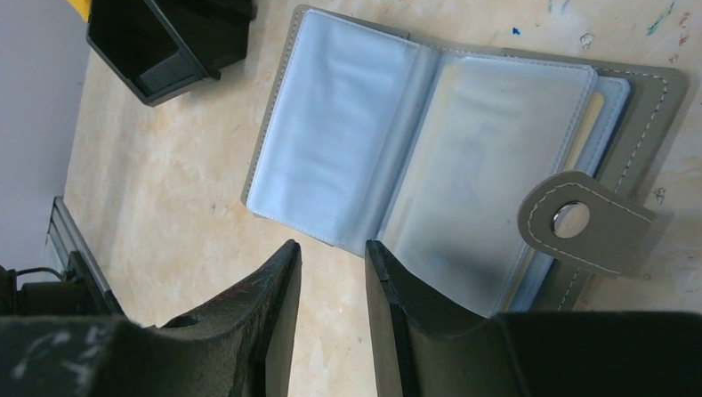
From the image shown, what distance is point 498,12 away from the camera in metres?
0.153

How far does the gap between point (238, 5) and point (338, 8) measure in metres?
0.099

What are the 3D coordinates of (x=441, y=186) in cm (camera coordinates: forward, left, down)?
(15.2, -3.6, -0.5)

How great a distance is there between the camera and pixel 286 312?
0.344 ft

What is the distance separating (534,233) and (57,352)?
0.308ft

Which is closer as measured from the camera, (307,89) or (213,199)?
(307,89)

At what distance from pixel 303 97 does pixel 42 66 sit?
0.684 metres

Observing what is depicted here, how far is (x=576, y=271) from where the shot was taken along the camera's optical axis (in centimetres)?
12.7

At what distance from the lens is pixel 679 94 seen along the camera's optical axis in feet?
0.374

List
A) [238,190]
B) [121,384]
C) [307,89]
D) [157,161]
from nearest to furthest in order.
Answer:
[121,384] → [307,89] → [238,190] → [157,161]

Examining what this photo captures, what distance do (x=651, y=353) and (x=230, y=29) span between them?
0.988 ft

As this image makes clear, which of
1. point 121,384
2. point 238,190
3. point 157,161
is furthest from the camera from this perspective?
point 157,161

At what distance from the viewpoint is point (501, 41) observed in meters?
0.152

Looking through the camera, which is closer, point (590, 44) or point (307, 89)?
point (590, 44)

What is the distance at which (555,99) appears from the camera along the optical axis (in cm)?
13.0

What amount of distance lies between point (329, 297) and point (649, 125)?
0.501ft

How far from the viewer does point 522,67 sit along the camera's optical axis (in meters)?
0.138

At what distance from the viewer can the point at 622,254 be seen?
0.105m

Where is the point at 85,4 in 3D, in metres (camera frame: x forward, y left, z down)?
(0.547, 0.388, -0.284)

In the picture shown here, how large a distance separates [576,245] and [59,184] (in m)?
0.835

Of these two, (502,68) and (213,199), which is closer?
(502,68)

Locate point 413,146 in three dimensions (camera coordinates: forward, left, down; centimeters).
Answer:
(16.0, -2.6, -2.2)

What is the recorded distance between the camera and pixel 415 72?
6.34 inches
